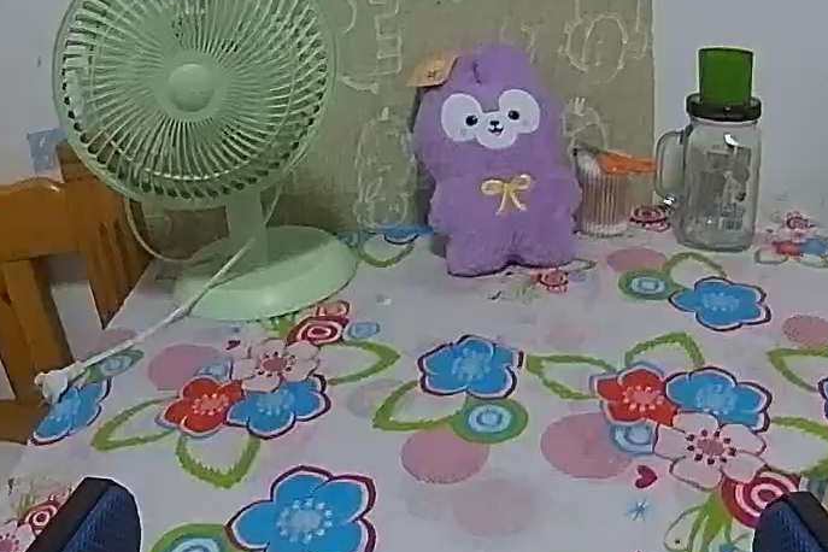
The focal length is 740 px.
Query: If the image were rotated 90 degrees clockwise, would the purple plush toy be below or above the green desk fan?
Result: Below
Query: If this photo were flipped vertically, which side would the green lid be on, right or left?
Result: Right
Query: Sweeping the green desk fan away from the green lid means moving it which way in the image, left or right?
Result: Left
